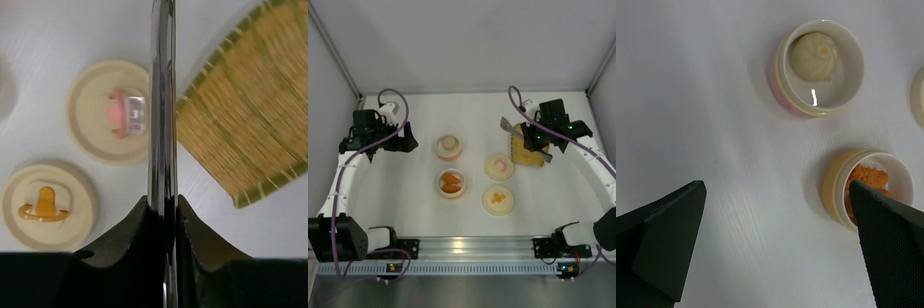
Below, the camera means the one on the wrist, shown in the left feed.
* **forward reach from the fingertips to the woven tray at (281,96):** 7 inches
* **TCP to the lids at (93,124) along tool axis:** 6 inches
